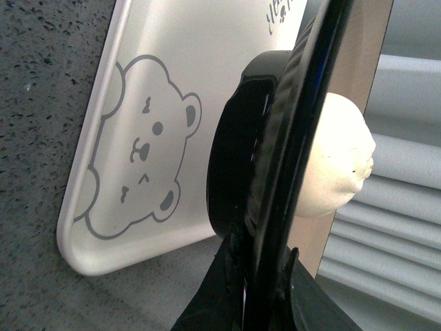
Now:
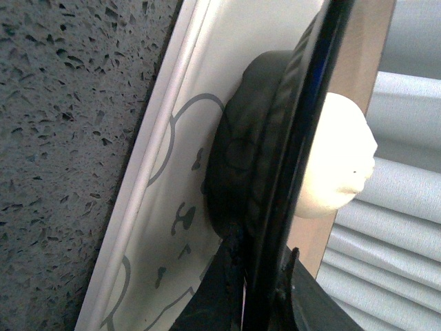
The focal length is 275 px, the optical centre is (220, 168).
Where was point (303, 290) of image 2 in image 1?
on the gripper
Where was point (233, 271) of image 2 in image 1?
on the gripper
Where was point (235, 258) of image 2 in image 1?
on the gripper
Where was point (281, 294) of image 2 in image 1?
on the gripper
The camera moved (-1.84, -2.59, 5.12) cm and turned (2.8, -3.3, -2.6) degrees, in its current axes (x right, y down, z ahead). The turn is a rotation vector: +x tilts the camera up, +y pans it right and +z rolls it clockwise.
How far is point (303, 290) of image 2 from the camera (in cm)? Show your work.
Match in image 1: it moves with the camera, so can't triangulate
Estimated depth ≈ 6.6 cm
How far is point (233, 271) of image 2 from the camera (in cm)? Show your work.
Match in image 1: it moves with the camera, so can't triangulate
Estimated depth ≈ 7.3 cm
